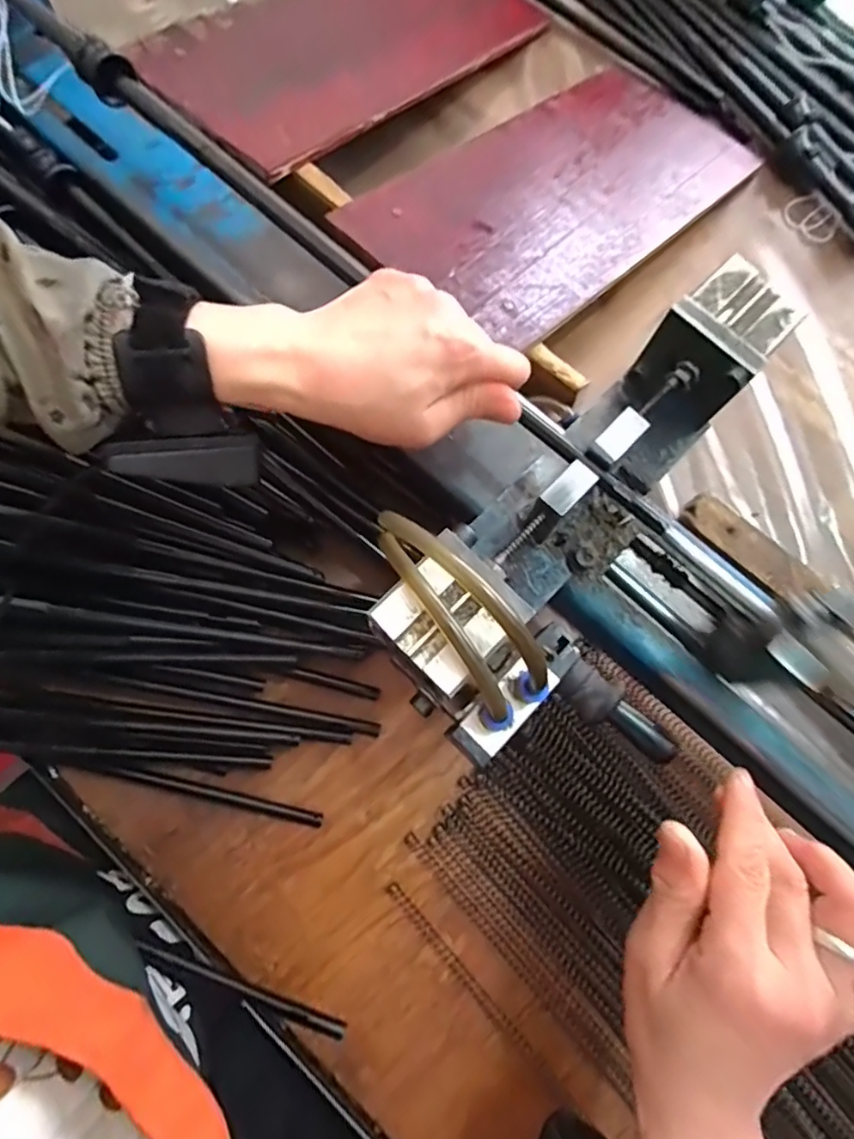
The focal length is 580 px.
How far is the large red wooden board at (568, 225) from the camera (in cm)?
45.5
